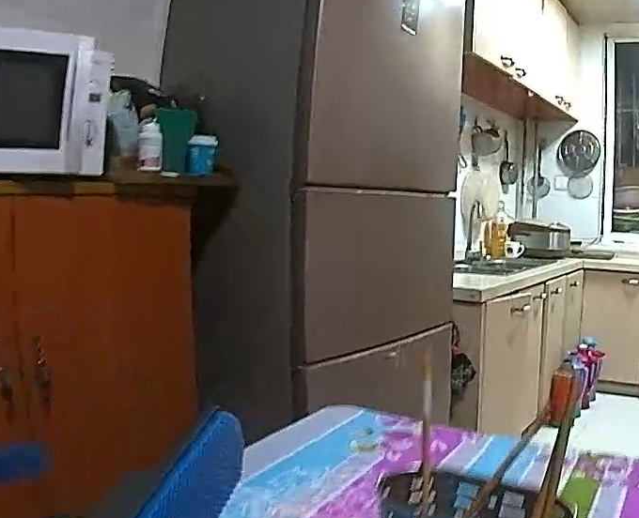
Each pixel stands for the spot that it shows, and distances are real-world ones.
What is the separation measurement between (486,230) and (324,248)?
2.171 metres

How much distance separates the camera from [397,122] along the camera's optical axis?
126.4cm

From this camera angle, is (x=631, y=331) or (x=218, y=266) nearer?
(x=218, y=266)

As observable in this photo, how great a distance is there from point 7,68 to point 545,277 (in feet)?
7.393

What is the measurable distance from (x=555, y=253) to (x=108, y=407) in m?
2.622

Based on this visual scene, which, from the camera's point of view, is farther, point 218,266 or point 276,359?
point 218,266

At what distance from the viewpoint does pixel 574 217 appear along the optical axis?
3.389m

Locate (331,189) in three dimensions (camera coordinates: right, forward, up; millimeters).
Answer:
(21, 1129, 136)

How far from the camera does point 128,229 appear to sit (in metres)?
1.076

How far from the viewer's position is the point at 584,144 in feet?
10.872

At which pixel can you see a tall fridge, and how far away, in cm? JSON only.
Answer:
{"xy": [345, 157], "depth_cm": 115.1}

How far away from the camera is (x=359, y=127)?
1174 mm

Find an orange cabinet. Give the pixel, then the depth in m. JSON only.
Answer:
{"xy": [7, 344], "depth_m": 0.885}

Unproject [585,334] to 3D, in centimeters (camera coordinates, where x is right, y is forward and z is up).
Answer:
(148.8, 299.4, -43.9)

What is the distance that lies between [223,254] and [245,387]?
29.2 cm

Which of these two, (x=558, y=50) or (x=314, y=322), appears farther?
(x=558, y=50)

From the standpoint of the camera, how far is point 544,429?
8.131ft

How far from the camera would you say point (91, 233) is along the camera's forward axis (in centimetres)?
101.2

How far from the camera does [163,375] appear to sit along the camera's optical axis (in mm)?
1161
